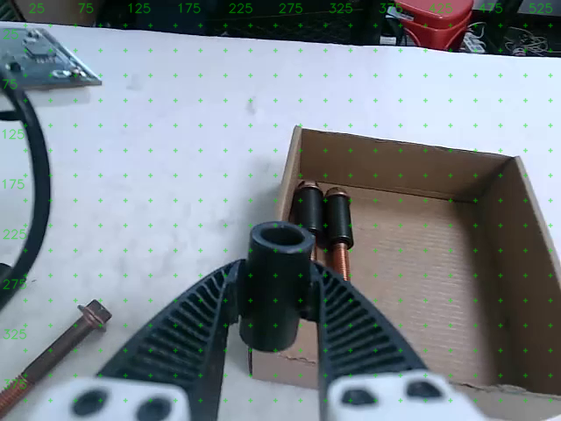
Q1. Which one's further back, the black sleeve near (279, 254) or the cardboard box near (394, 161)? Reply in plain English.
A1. Of the black sleeve near (279, 254) and the cardboard box near (394, 161), the more distant from the viewpoint is the cardboard box.

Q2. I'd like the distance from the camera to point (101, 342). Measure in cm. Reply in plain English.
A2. Point (101, 342) sits 22.3 cm from the camera.

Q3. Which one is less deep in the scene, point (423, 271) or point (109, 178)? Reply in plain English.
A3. For point (423, 271) versus point (109, 178), closer to the camera is point (423, 271).

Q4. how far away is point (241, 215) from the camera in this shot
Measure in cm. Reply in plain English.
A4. The distance from the camera to point (241, 215) is 28.4 cm.

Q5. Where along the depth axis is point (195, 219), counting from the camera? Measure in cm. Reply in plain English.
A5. The camera depth at point (195, 219) is 28.0 cm.

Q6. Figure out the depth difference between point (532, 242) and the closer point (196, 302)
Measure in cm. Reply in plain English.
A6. Relative to point (196, 302), point (532, 242) is further back by 12.2 cm.

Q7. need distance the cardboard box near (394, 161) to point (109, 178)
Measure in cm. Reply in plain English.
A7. The cardboard box near (394, 161) and point (109, 178) are 21.3 cm apart.

